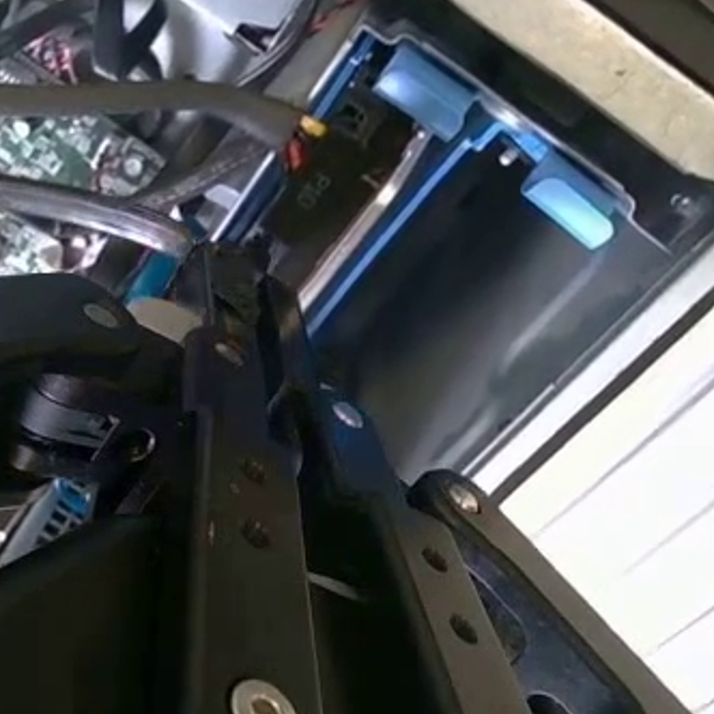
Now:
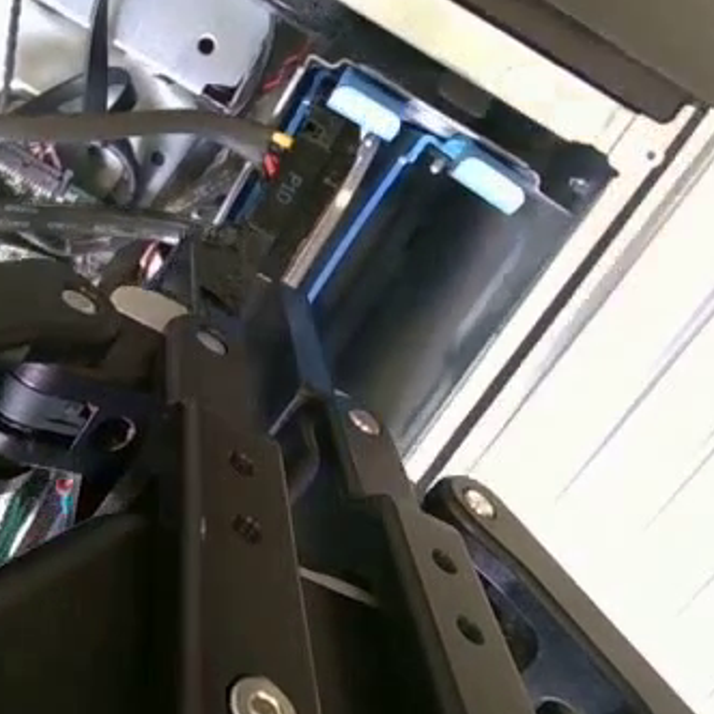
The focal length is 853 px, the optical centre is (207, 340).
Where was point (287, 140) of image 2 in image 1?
[318, 128]
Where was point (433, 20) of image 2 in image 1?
[526, 3]
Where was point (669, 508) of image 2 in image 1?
out of view
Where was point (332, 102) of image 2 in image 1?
[380, 86]
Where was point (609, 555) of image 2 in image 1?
[644, 547]
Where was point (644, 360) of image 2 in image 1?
out of view
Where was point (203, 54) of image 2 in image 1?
out of view
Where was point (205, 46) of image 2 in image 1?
out of view
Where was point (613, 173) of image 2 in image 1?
out of view
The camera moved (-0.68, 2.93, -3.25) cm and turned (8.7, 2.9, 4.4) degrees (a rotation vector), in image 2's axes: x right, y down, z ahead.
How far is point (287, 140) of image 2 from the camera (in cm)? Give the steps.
In image 1: (318, 128)
Lens distortion: small
With the camera's turn undone = (318, 128) rotated by (-8.7, -2.9, -4.4) degrees = (261, 256)
Parallax in y = 256 − 140 = 116 px
Pixels from centre = 256 − 340 = -84 px
Depth = (focal length × move down − pixels from centre × move ahead) ÷ parallax = (853 × 2.93 − (-84) × (-3.25)) ÷ 116 = (2499.29 − 273) ÷ 116 = 2226.29 ÷ 116 = 19.2 cm
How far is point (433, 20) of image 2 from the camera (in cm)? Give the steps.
In image 1: (526, 3)
Lens distortion: small
With the camera's turn undone = (526, 3) rotated by (-8.7, -2.9, -4.4) degrees = (444, 129)
Parallax in y = 129 − 20 = 109 px
Pixels from centre = 129 − 340 = -211 px
Depth = (focal length × move down − pixels from centre × move ahead) ÷ parallax = (853 × 2.93 − (-211) × (-3.25)) ÷ 109 = (2499.29 − 685.75) ÷ 109 = 1813.54 ÷ 109 = 16.6 cm
